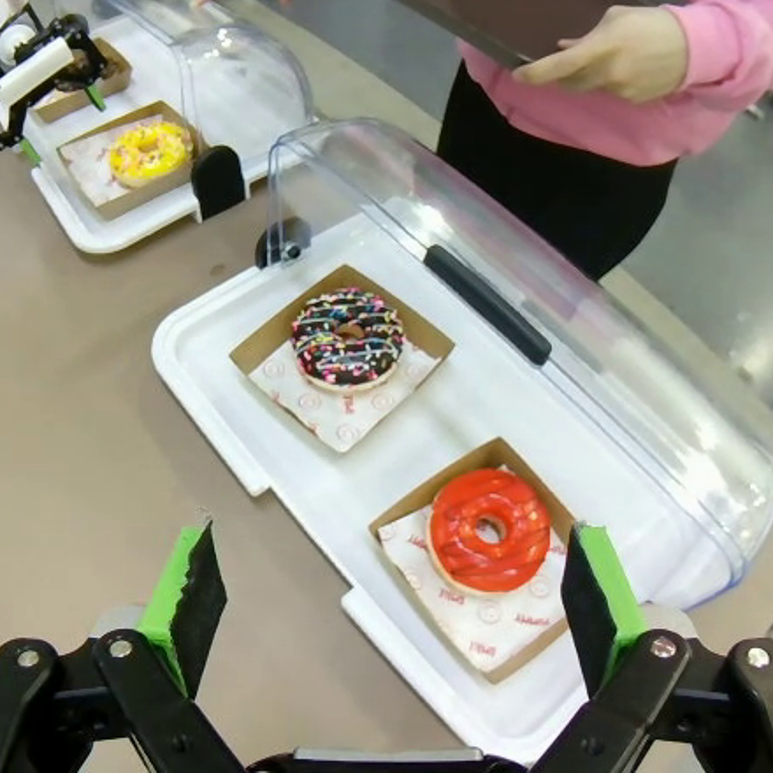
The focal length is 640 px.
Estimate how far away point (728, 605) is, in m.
0.457
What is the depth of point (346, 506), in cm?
47.5
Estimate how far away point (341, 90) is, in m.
2.129
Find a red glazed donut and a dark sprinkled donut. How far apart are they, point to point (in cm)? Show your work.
Red glazed donut: at (492, 496), depth ≈ 45.1 cm
Dark sprinkled donut: at (348, 334), depth ≈ 52.0 cm
Offset across the image ≈ 16.1 cm
Depth offset = 52.0 - 45.1 = 6.9 cm
Total distance = √(offset across the image² + depth offset²) = √(16.1² + 6.9²) = 17.5 cm
